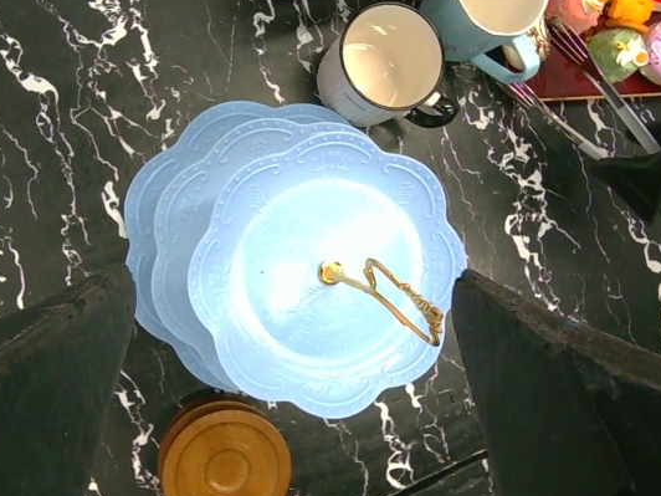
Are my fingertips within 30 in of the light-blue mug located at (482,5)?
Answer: yes
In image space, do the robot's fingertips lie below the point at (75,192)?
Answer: yes
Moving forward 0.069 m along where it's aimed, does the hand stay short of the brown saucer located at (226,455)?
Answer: no
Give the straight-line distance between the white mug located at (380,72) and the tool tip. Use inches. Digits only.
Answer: 12.3
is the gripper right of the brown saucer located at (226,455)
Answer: yes
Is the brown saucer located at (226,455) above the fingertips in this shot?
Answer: no
